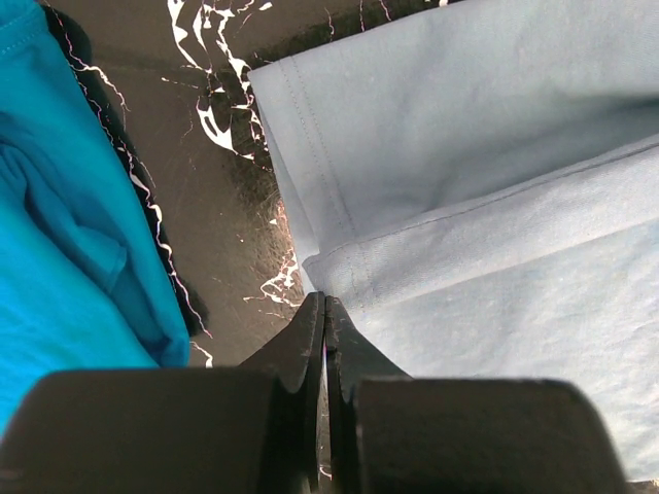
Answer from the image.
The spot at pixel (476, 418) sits 31 mm from the camera.
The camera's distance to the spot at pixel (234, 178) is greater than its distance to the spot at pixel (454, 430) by 193 mm.
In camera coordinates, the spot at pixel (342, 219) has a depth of 225 mm.
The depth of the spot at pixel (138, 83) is 208 mm.
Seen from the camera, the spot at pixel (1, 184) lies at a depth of 190 mm.
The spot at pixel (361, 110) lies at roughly 207 mm from the camera.
